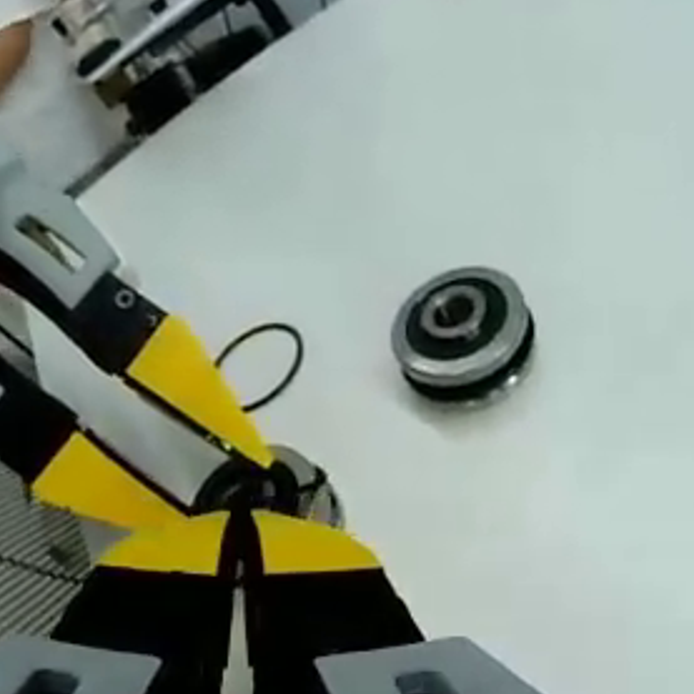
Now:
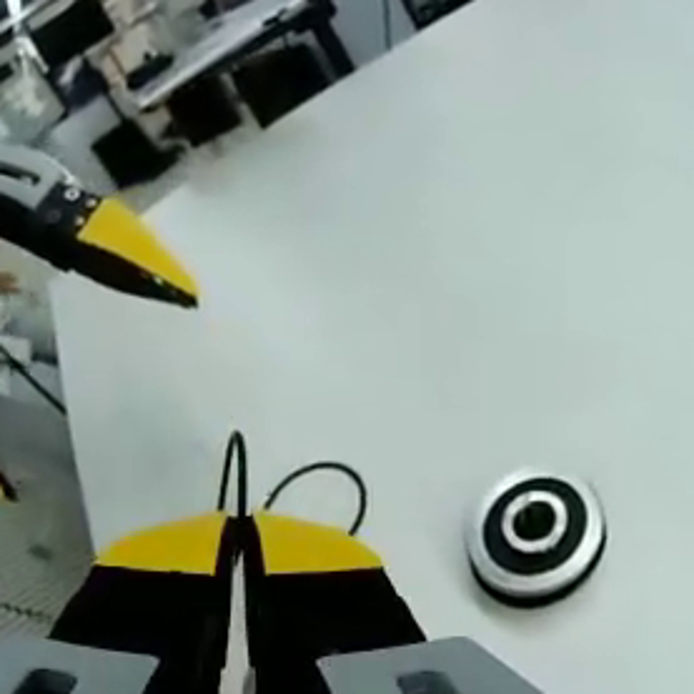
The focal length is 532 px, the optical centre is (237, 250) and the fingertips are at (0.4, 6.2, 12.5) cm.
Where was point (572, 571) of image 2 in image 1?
[499, 353]
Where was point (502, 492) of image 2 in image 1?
[423, 294]
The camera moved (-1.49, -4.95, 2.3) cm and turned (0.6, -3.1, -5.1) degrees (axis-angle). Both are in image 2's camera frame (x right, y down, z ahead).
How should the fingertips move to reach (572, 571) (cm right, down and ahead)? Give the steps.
Same point in image 1: (499, 353)
Lens distortion: too large to triangulate
Depth by eye ≈ 10.0 cm
Right of the camera ≈ 8.8 cm
Down from the camera ≈ 8.4 cm
Offset = (right, down, depth) - fingertips = (8.8, 8.4, 10.0) - (0.4, 6.2, 12.5) = (8.4, 2.2, -2.5) cm
Between the fingers? no
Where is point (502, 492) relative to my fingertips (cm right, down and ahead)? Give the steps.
Same point in image 1: (423, 294)
Lens distortion: too large to triangulate
Depth by eye ≈ 13.2 cm
Right of the camera ≈ 7.9 cm
Down from the camera ≈ 7.2 cm
Offset = (right, down, depth) - fingertips = (7.9, 7.2, 13.2) - (0.4, 6.2, 12.5) = (7.5, 1.0, 0.7) cm
Between the fingers? no
